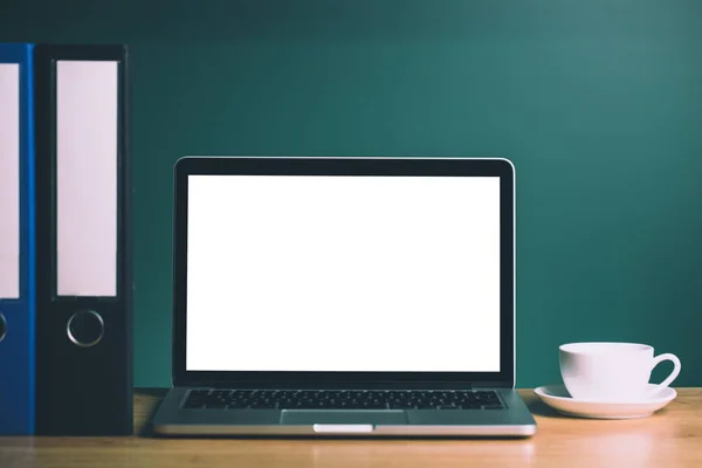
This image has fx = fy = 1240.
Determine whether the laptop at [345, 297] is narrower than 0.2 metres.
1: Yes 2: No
2
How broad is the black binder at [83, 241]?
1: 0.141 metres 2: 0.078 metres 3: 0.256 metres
2
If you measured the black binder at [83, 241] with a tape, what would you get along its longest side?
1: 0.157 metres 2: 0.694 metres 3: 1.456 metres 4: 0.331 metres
4
